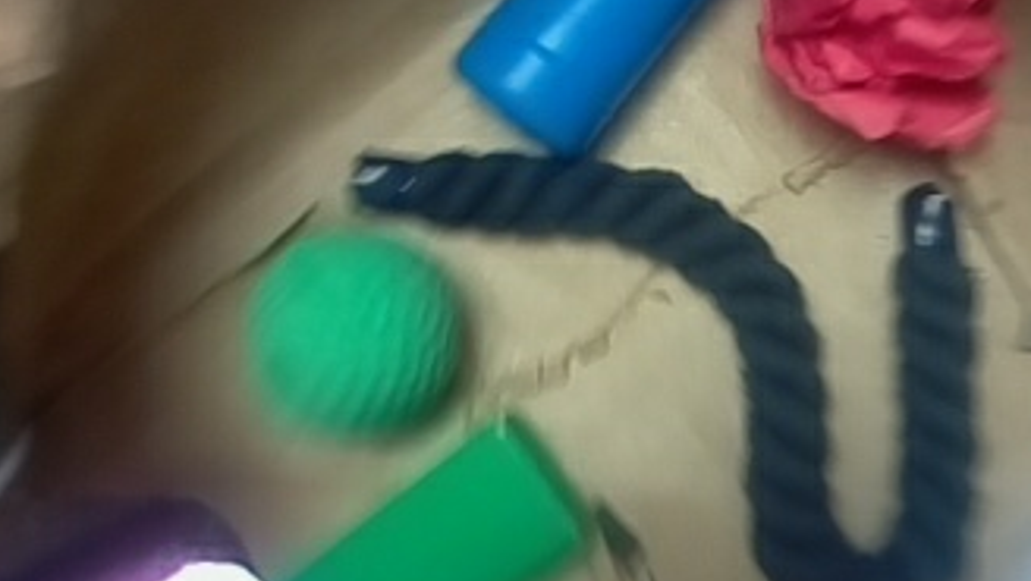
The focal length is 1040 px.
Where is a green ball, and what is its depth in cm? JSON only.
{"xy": [356, 328], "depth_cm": 18.8}
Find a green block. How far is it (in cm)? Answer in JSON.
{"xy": [488, 526], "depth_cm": 19.8}
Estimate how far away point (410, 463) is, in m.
0.217
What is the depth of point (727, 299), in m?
0.216
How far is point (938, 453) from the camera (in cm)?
21.2
